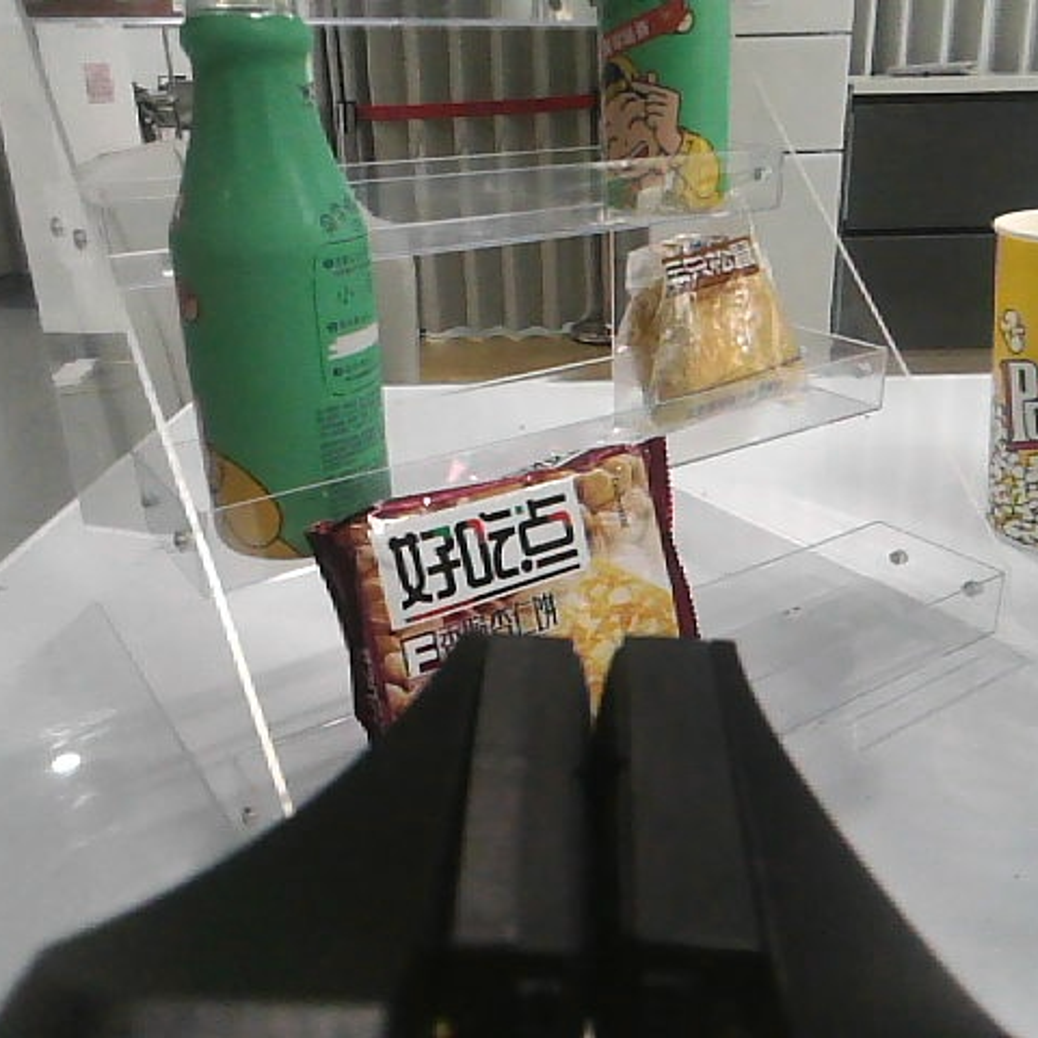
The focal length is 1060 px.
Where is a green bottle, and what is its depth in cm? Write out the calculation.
Position in the image: (284, 301)
Edges: (178, 293), (373, 265)
Size in the image = sqrt((373 - 178)**2 + (293 - 265)**2) = 197 px
Real size ~ 6.4 cm
Depth = focal length * real size / size in the image = 1060 * 6.4 / 197 = 34.4 cm
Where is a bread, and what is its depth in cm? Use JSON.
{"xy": [703, 318], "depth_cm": 47.7}
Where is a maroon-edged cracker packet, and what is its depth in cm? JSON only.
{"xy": [520, 574], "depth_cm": 37.3}
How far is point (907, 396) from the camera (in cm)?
87.2
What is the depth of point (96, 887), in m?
0.372
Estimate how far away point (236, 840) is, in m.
0.393
